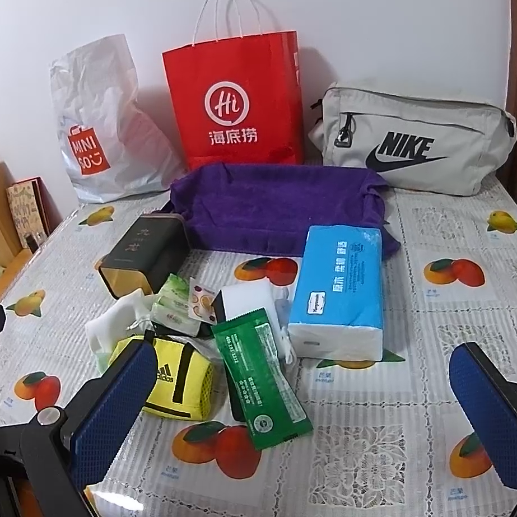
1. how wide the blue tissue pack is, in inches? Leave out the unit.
3.3
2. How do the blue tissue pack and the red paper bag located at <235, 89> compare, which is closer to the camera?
blue tissue pack
